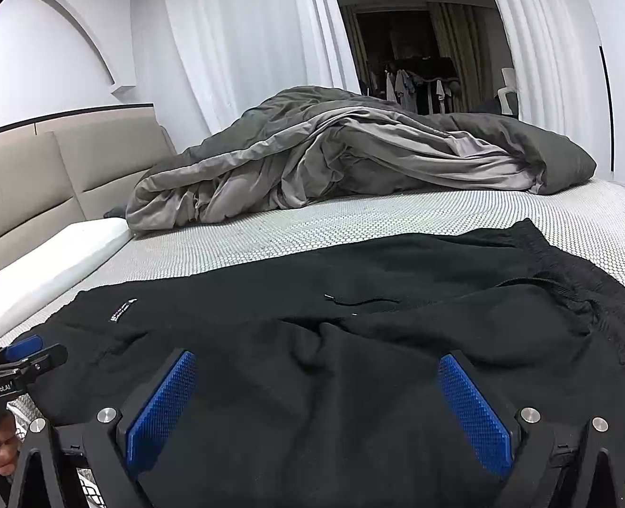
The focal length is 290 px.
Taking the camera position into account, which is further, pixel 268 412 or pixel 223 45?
pixel 223 45

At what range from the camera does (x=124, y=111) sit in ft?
5.562

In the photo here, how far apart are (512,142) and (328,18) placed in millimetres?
1540

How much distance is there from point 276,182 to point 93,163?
1410 mm

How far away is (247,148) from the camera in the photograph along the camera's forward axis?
30.52 inches

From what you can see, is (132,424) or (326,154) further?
(326,154)

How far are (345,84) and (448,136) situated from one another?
1204 mm

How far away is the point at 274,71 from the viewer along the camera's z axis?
178.9 cm

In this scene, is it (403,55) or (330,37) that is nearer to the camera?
(330,37)

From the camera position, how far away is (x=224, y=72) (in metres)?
1.805

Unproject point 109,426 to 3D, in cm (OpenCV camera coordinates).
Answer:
(-5.7, 4.7, 5.6)

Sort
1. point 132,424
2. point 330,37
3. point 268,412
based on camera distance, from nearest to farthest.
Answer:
point 132,424 → point 268,412 → point 330,37

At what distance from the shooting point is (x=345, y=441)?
149 millimetres

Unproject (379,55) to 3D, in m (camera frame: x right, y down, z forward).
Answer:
(0.864, -2.616, 3.108)

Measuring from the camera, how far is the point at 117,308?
0.411 meters

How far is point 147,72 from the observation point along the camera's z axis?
1.861 meters

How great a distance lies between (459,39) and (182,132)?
3.986 metres

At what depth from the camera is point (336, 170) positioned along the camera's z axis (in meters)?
0.891

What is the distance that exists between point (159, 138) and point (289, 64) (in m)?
1.237

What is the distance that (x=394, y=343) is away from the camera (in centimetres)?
22.2

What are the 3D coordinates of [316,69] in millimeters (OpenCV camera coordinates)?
(26, -1229, 1669)

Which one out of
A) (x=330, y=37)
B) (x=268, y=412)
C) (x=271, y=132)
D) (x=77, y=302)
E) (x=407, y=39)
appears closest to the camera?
(x=268, y=412)

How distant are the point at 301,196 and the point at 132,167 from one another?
1.602 meters
